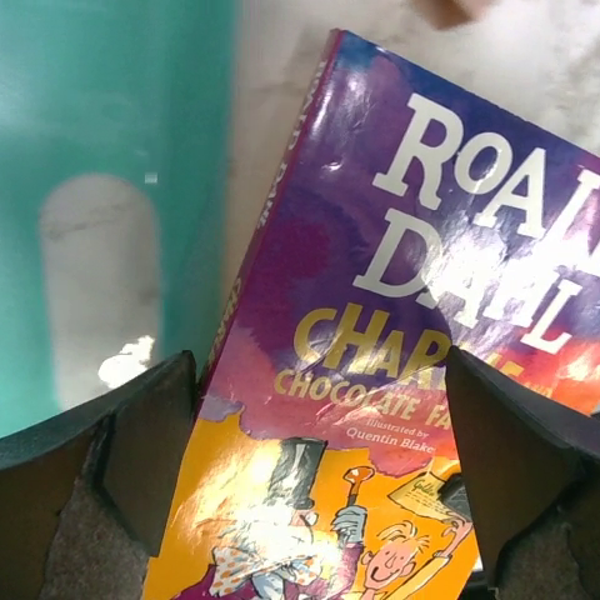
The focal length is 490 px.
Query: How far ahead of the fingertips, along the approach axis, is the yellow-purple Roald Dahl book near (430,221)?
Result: 1.8 cm along the approach axis.
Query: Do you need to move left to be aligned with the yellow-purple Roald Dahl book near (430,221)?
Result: no
